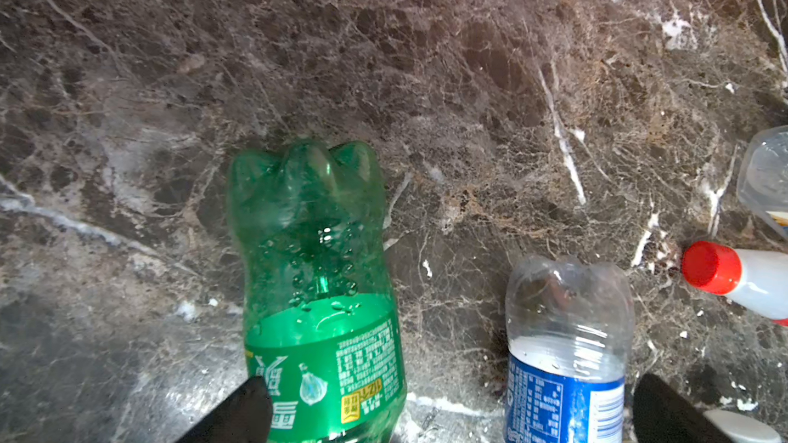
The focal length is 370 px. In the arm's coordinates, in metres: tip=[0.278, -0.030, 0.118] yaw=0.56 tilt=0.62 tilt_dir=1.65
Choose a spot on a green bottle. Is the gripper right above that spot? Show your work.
Green bottle: pixel (320, 310)
Going straight down, the gripper lands at: (397, 327)
Gap right in the image ≈ -0.031 m
Gap up in the image ≈ 0.011 m
Image right, in the arm's axes = (cos(yaw), sin(yaw)) = (cos(0.56), sin(0.56)) = (0.847, 0.531)
Image up, in the arm's axes = (-sin(yaw), cos(yaw)) = (-0.531, 0.847)
Move = gap right × image right + gap up × image up = -0.031 × (0.847, 0.531) + 0.011 × (-0.531, 0.847) = (-0.032, -0.007) m
New position = tip + move = (0.278, -0.030) + (-0.032, -0.007) = (0.246, -0.037) m
Distance to move = √((-0.032)² + (-0.007)²) = 0.033 m
Lined up (within 0.02 m)? 0.033 ≥ 0.02, so no
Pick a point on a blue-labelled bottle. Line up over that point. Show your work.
Blue-labelled bottle: pixel (565, 378)
Going straight down, the gripper lands at: (397, 327)
Gap right in the image ≈ 0.074 m
Gap up in the image ≈ -0.026 m
Image right, in the arm's axes = (cos(yaw), sin(yaw)) = (cos(0.56), sin(0.56)) = (0.847, 0.531)
Image up, in the arm's axes = (-sin(yaw), cos(yaw)) = (-0.531, 0.847)
Move = gap right × image right + gap up × image up = 0.074 × (0.847, 0.531) + (-0.026) × (-0.531, 0.847) = (0.076, 0.017) m
New position = tip + move = (0.278, -0.030) + (0.076, 0.017) = (0.354, -0.013) m
Distance to move = √(0.076² + 0.017²) = 0.078 m
Lined up before the move (within 0.02 m)? 0.078 ≥ 0.02, so no
